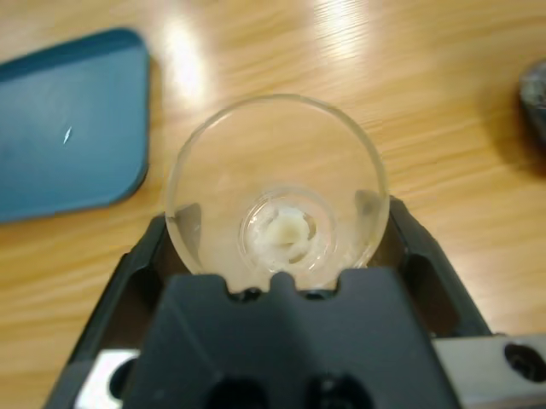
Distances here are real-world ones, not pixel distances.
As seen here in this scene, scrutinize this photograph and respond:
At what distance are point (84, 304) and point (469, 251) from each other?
0.916 feet

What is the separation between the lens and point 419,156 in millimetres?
183

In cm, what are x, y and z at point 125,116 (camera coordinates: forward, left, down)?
(22.0, 13.4, -9.2)

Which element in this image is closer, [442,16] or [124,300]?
[124,300]

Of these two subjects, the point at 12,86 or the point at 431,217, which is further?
the point at 12,86

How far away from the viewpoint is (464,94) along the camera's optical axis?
0.187 m

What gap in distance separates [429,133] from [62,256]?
0.987 ft

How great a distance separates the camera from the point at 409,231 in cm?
8.7

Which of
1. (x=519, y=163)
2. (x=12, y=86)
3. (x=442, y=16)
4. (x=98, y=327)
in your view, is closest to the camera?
(x=98, y=327)

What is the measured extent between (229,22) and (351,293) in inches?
10.68

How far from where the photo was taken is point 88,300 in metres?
0.192

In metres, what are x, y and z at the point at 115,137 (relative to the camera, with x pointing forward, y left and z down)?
(0.217, 0.140, -0.072)

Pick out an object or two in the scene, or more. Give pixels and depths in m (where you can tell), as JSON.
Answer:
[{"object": "blue tray", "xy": [68, 128], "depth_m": 0.226}, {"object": "small clear glass tumbler", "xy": [277, 162]}]

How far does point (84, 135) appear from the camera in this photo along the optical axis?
0.222m

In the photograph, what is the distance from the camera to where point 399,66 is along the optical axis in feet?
0.653

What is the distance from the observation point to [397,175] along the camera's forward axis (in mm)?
182

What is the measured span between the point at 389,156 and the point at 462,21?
135 mm

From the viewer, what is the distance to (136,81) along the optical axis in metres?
0.227
